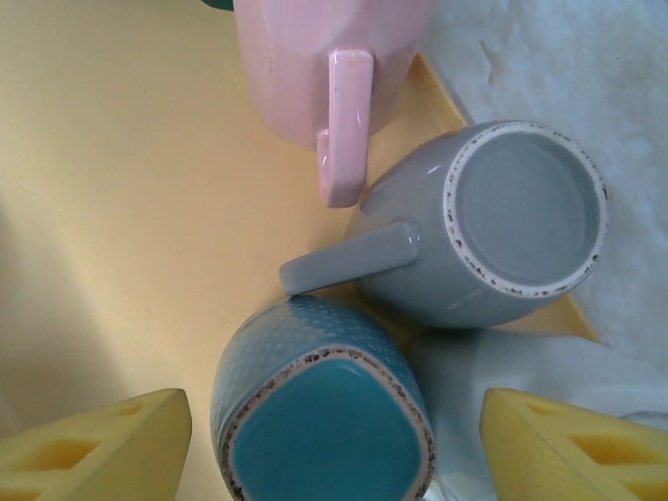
[INFO] in-hand camera vertical offset from the gripper's centerline to the dotted blue mug near [318, 416]: down 8mm
[INFO] end effector approach offset of the dotted blue mug near [318, 416]: 5mm
